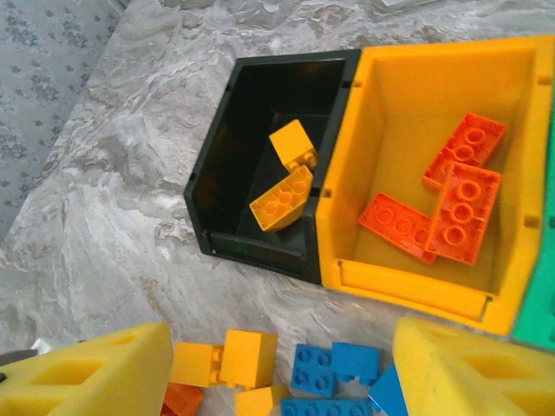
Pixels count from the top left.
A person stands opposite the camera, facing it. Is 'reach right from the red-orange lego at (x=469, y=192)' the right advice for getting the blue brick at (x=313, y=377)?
Yes.
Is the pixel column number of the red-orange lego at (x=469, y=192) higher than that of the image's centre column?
Yes.
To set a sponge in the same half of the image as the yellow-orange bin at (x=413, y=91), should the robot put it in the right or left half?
Right.
